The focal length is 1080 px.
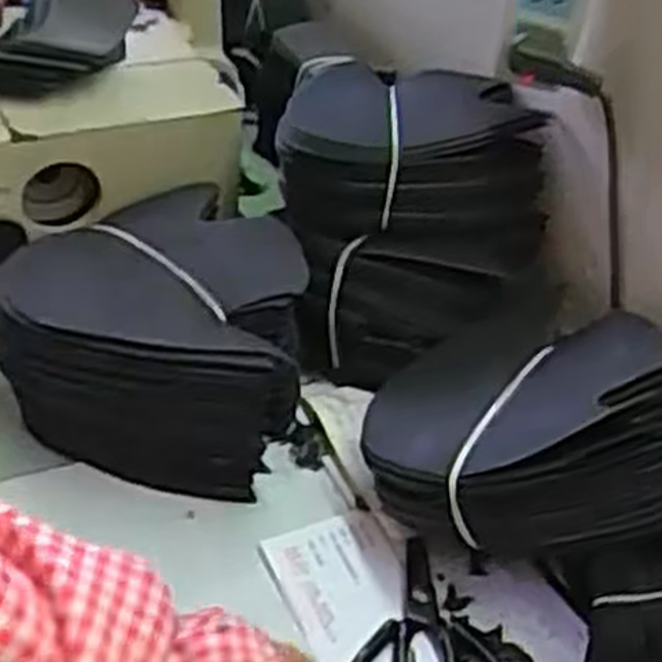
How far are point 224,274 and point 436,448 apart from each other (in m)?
0.18

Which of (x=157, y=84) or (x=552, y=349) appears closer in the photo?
(x=552, y=349)

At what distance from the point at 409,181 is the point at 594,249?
14.3 cm

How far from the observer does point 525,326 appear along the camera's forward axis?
0.71 meters

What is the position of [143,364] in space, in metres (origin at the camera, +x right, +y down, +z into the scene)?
(-0.110, 0.020, 0.645)

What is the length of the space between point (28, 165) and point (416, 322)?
29.4 centimetres

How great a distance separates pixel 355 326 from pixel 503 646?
24.1cm

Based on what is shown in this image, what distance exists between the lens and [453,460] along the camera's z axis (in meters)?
0.63

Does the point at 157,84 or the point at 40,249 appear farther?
the point at 157,84

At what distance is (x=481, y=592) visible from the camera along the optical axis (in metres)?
0.67

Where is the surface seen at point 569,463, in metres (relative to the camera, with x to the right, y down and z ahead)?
(0.129, 0.072, 0.584)

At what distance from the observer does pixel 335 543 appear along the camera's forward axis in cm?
68.2

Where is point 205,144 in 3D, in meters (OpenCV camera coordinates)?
(-0.093, -0.138, 0.804)

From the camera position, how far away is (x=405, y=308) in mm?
751

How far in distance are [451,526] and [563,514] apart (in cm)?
6.8

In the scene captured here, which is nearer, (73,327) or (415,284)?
(73,327)

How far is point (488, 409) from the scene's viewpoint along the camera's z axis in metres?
0.66

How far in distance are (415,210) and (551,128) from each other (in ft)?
0.38

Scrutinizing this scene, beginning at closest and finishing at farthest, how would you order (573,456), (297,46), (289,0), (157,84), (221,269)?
(573,456), (221,269), (157,84), (297,46), (289,0)

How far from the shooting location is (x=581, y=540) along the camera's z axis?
1.972ft

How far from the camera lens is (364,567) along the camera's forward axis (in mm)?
671

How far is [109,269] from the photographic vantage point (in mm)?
715

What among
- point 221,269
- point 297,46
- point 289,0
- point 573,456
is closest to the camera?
point 573,456
